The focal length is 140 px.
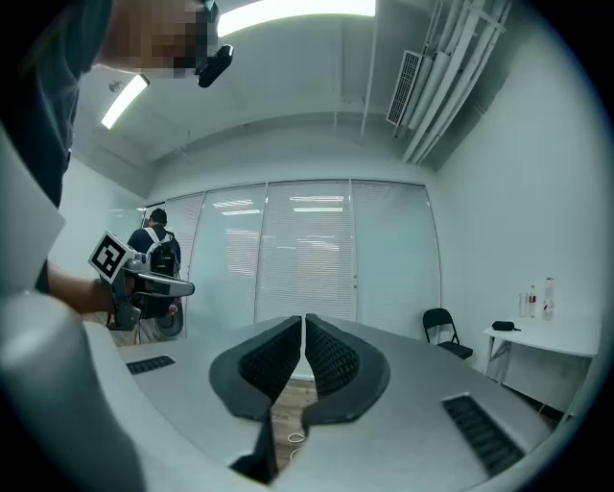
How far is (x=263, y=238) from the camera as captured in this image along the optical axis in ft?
5.668

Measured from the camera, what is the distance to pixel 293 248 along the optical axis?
1657 mm

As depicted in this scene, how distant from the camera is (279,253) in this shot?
1.662 meters

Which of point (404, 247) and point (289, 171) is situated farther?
point (289, 171)

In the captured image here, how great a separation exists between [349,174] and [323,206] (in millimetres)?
594

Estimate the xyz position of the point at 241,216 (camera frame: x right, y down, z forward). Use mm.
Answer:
(-866, -362, 1836)

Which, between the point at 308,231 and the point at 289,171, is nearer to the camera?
the point at 308,231

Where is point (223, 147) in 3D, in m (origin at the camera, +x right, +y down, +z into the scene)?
(-1.548, -1.800, 2.207)

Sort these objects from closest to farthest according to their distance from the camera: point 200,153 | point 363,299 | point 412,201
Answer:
point 363,299 < point 412,201 < point 200,153

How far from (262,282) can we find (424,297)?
1909 millimetres

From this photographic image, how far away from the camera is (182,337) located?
153.6cm

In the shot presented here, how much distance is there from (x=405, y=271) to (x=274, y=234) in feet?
5.217

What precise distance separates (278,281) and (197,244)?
1360 millimetres

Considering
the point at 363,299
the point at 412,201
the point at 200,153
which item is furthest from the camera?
the point at 200,153

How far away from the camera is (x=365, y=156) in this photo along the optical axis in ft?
5.997

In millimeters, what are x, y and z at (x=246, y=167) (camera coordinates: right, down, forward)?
(-925, -1177, 2007)

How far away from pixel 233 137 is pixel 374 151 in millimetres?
2515

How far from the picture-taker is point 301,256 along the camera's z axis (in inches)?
63.98

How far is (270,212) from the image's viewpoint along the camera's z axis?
70.75 inches

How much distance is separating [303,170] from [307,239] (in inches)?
38.79

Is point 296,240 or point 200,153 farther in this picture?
point 200,153

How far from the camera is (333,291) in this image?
149.8cm

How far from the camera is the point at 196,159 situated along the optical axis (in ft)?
7.396
